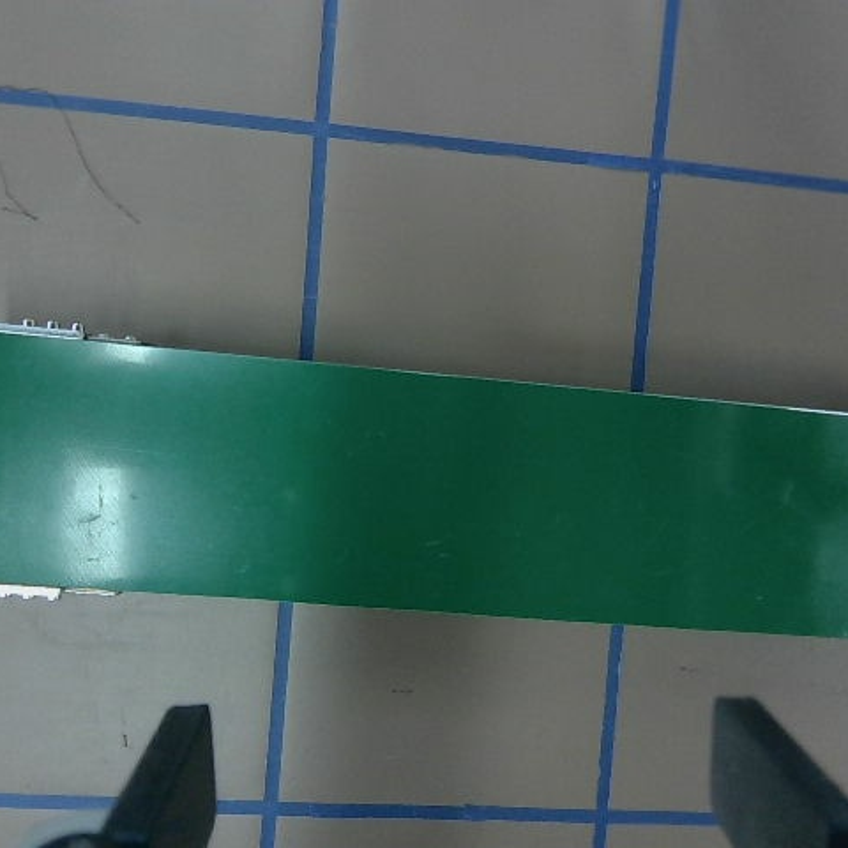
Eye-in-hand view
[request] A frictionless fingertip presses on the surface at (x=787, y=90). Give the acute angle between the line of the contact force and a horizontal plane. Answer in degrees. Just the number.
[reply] 90
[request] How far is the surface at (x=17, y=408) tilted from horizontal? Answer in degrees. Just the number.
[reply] 1
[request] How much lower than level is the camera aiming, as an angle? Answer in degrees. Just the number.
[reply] 83
